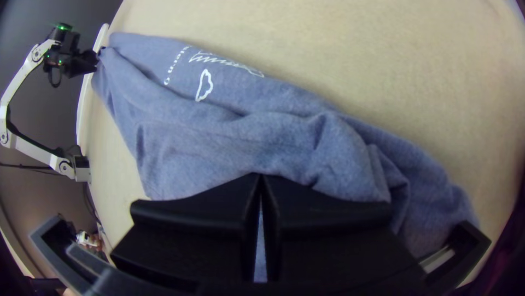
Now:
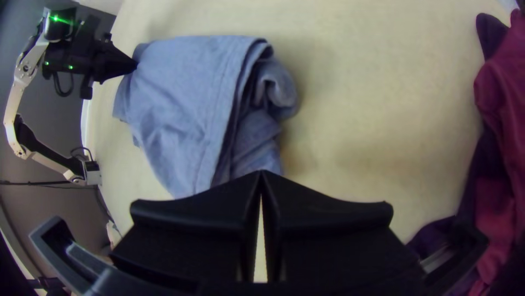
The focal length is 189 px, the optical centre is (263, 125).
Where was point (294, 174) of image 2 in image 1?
hidden
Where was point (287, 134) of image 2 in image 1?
hidden
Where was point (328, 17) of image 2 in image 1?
[403, 34]
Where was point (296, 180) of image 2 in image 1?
hidden
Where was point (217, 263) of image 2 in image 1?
on the gripper
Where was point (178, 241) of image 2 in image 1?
on the gripper
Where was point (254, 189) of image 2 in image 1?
on the gripper
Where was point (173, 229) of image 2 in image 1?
on the gripper
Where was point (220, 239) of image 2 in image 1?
on the gripper
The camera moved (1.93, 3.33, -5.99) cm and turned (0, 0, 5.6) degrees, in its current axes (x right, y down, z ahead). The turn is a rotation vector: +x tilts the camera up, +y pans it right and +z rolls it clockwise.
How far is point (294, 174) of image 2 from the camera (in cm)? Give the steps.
In image 1: hidden, so can't triangulate
Estimated depth ~ 14.9 cm
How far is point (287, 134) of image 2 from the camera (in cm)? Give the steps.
In image 1: hidden, so can't triangulate
Estimated depth ~ 15.3 cm
